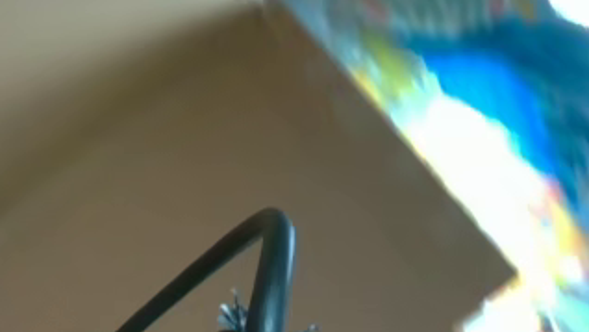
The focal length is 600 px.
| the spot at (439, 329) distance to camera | 932mm |
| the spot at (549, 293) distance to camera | 2161mm |
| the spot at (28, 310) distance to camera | 1057mm |
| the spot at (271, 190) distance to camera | 1015mm |
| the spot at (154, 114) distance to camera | 1080mm |
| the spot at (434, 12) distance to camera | 2410mm |
